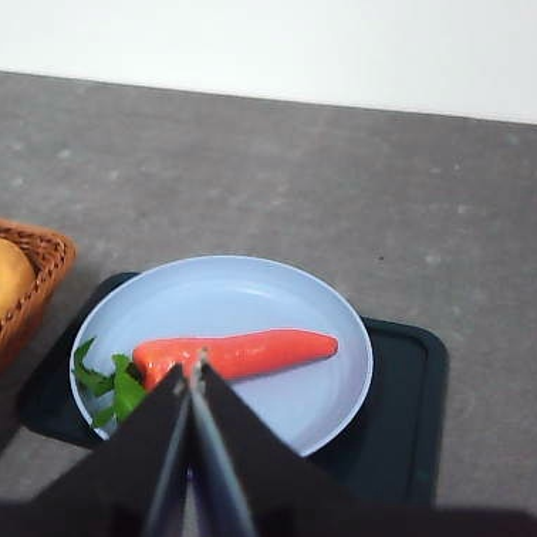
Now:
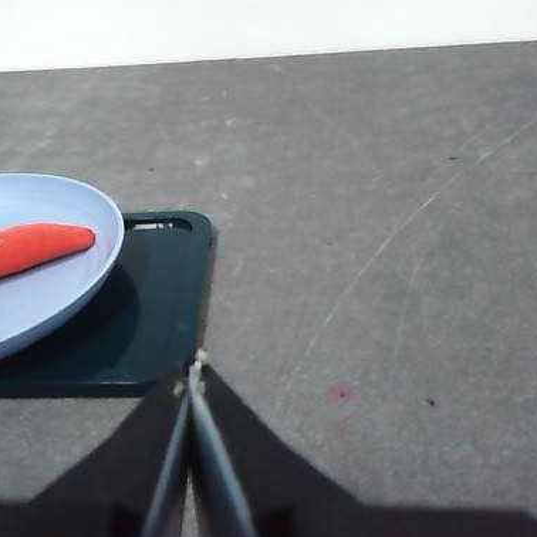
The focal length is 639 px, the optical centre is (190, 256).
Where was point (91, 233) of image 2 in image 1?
[335, 342]
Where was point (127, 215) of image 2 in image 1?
[363, 318]
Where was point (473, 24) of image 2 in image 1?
out of view
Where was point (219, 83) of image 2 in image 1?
[451, 150]
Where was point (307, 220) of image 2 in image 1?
out of view
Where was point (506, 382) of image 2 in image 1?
out of view
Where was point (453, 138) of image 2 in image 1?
out of view
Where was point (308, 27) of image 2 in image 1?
out of view
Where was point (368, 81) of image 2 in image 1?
out of view
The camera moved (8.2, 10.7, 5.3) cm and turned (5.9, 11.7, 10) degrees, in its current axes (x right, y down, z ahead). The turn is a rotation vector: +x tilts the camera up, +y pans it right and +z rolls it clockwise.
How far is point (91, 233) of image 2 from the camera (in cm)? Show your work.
Same point in image 1: (335, 342)
Lens distortion: small
Without the rotation = (335, 342) rotated by (-5.9, -11.7, -10) degrees = (222, 392)
Disparity in y = 392 - 233 = 159 px
Pixels from centre = 392 - 256 = 136 px
Depth = (focal length × move down - pixels from centre × move ahead) / disparity = (639 × 10.7 - 136 × 5.3) / 159 = (6837.3 - 720.8) / 159 = 6116.5 / 159 = 38.5 cm
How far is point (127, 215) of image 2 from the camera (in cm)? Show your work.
Same point in image 1: (363, 318)
Lens distortion: small
Without the rotation = (363, 318) rotated by (-5.9, -11.7, -10) degrees = (244, 363)
Disparity in y = 363 - 215 = 148 px
Pixels from centre = 363 - 256 = 107 px
Depth = (focal length × move down - pixels from centre × move ahead) / disparity = (639 × 10.7 - 107 × 5.3) / 148 = (6837.3 - 567.1) / 148 = 6270.2 / 148 = 42.4 cm
